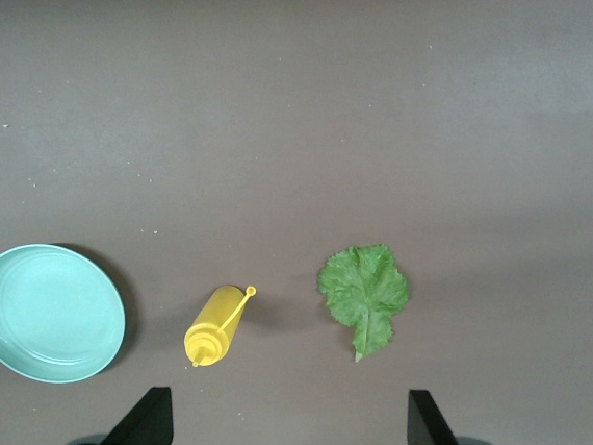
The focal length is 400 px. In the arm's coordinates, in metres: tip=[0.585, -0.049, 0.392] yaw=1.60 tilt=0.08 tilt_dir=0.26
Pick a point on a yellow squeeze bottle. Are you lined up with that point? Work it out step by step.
Yellow squeeze bottle: pixel (208, 338)
Going straight down, the gripper lands at: (305, 241)
Offset right in the picture ≈ -0.100 m
Offset up in the picture ≈ -0.076 m
Picture right, in the arm's axes = (cos(yaw), sin(yaw)) = (cos(1.60), sin(1.60)) = (-0.029, 1.000)
Picture up, in the arm's axes = (-sin(yaw), cos(yaw)) = (-1.000, -0.029)
Move = offset right × picture right + offset up × picture up = -0.100 × (-0.029, 1.000) + (-0.076) × (-1.000, -0.029) = (0.079, -0.098) m
New position = tip + move = (0.585, -0.049) + (0.079, -0.098) = (0.664, -0.147) m
Length of the move = √(0.079² + (-0.098)²) = 0.126 m
Lined up (within 0.02 m)? 0.126 ≥ 0.02, so no
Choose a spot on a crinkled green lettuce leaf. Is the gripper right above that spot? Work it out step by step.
Crinkled green lettuce leaf: pixel (363, 287)
Going straight down, the gripper lands at: (305, 241)
Offset right in the picture ≈ 0.079 m
Offset up in the picture ≈ -0.064 m
Picture right, in the arm's axes = (cos(yaw), sin(yaw)) = (cos(1.60), sin(1.60)) = (-0.029, 1.000)
Picture up, in the arm's axes = (-sin(yaw), cos(yaw)) = (-1.000, -0.029)
Move = offset right × picture right + offset up × picture up = 0.079 × (-0.029, 1.000) + (-0.064) × (-1.000, -0.029) = (0.062, 0.081) m
New position = tip + move = (0.585, -0.049) + (0.062, 0.081) = (0.647, 0.032) m
Length of the move = √(0.062² + 0.081²) = 0.102 m
Lined up (within 0.02 m)? 0.102 ≥ 0.02, so no
